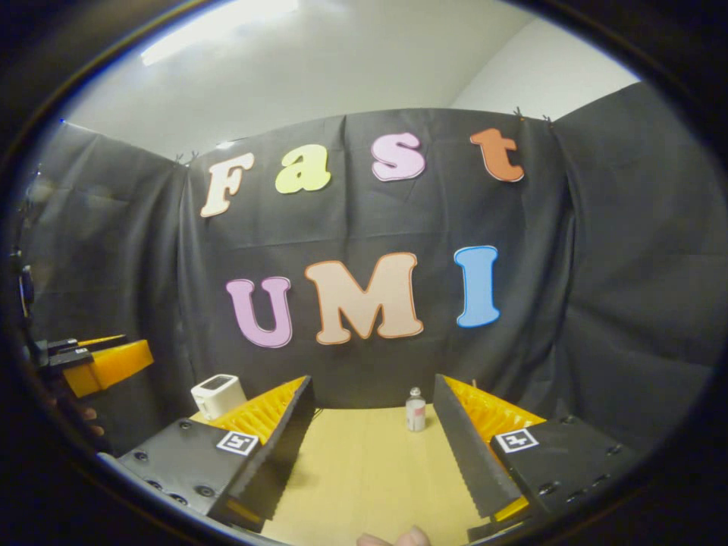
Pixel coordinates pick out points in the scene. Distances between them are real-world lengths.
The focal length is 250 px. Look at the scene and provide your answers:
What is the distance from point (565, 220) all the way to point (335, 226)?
885mm

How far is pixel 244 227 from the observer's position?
83.3 cm

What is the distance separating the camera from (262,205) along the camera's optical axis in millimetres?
825

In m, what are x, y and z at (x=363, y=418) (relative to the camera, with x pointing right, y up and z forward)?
(-0.008, -0.592, 0.730)

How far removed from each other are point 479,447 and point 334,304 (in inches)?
29.79

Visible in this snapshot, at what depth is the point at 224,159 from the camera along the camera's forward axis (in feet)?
2.803

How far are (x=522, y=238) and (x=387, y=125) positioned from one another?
0.696 meters

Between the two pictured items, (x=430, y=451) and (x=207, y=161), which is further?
(x=207, y=161)

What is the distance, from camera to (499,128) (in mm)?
718

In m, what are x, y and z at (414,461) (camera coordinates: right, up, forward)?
(0.130, -0.585, 0.463)

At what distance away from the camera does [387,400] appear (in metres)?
0.799

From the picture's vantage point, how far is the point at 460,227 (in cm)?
74.8

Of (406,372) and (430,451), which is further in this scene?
(406,372)

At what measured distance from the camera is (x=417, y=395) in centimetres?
63.5

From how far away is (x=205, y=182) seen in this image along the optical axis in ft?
2.872

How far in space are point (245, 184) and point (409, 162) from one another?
641 millimetres

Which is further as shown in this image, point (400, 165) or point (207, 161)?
point (207, 161)

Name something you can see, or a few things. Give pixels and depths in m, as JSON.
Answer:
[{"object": "white toaster", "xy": [218, 394], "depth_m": 0.648}, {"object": "small bottle", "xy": [415, 410], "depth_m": 0.611}, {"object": "wooden table", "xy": [366, 462], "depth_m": 0.475}]
